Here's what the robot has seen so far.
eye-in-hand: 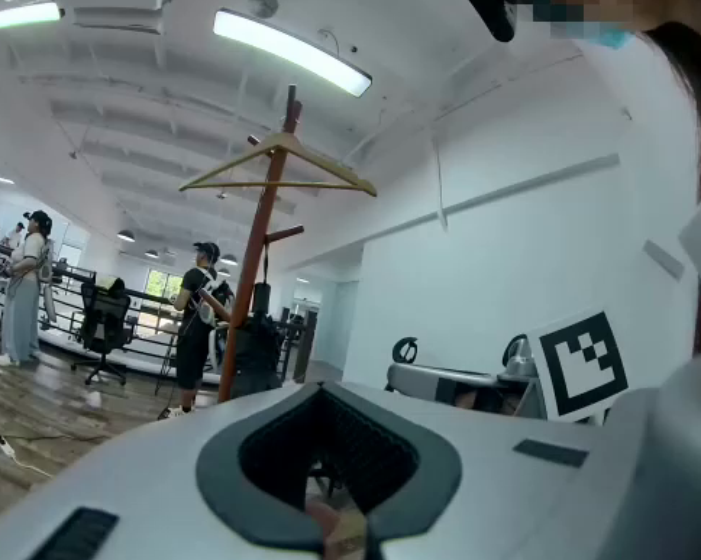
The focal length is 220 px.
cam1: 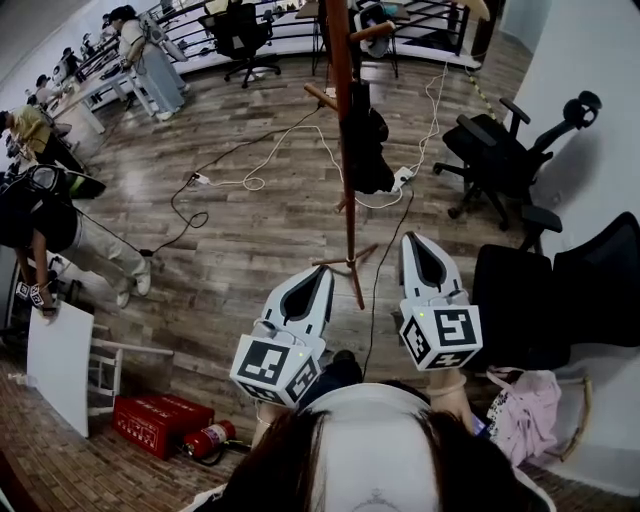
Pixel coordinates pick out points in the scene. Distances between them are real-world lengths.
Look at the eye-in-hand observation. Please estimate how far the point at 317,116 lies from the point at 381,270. about 1.98 m
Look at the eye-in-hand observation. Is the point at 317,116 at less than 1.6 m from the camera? no
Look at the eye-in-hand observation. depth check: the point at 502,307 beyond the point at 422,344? no
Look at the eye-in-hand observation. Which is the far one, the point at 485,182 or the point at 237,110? the point at 237,110
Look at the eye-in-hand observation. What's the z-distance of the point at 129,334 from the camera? about 1.58 m
